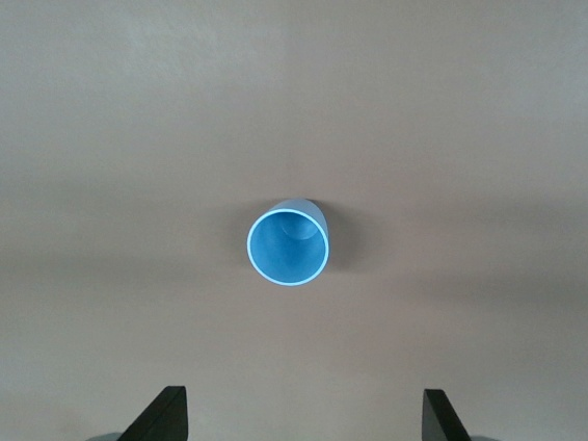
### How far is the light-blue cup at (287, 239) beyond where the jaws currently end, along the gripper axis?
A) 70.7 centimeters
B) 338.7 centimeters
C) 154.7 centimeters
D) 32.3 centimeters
D) 32.3 centimeters

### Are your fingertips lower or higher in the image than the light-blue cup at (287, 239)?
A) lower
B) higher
A) lower

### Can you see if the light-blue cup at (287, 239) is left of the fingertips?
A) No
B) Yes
B) Yes

